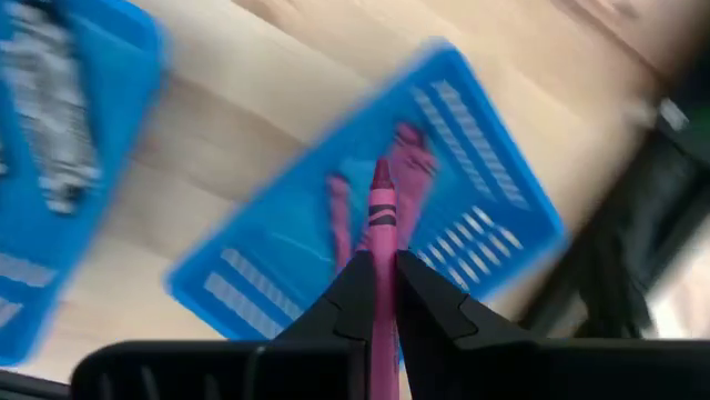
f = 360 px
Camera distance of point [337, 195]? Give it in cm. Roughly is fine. Approximately 20 centimeters
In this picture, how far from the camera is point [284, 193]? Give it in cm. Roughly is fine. Approximately 20 centimeters
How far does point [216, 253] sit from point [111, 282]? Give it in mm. Approximately 61 millimeters
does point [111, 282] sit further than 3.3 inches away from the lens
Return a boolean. True
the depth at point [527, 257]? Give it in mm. Approximately 175 millimeters
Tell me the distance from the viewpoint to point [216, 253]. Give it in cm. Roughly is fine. Approximately 20 centimeters
